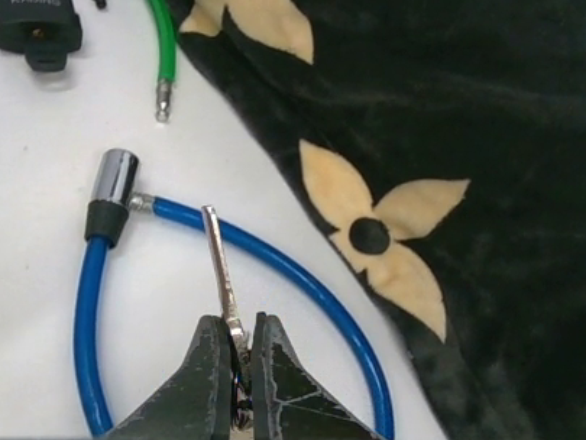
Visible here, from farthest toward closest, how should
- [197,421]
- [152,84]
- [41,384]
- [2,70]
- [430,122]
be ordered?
[152,84]
[2,70]
[430,122]
[41,384]
[197,421]

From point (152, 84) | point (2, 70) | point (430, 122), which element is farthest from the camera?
point (152, 84)

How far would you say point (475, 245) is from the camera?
1.269 feet

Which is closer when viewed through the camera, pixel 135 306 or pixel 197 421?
pixel 197 421

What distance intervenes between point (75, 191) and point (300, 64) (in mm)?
163

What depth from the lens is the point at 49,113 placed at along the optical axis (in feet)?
1.316

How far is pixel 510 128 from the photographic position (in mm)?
353

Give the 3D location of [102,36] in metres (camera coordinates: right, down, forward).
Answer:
(-0.139, -0.133, 0.454)

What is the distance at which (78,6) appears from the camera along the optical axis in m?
0.462

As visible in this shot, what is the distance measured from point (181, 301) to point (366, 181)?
155 millimetres

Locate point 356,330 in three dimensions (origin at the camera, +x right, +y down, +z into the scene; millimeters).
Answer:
(39, 69, 386)

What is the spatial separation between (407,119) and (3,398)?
275mm

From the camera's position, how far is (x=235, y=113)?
1.518 ft

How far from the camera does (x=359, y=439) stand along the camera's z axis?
0.262 ft

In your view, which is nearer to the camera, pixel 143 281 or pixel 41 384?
pixel 41 384

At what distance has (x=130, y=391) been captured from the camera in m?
0.325

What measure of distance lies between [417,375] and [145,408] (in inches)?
12.71

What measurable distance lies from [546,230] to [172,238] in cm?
21.7

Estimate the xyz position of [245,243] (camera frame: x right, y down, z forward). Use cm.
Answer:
(-3.0, 1.5, 39.2)

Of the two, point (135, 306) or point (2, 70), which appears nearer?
point (135, 306)

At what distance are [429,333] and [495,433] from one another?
2.84 inches

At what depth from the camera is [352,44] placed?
38.8 centimetres

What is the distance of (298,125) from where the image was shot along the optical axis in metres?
0.447
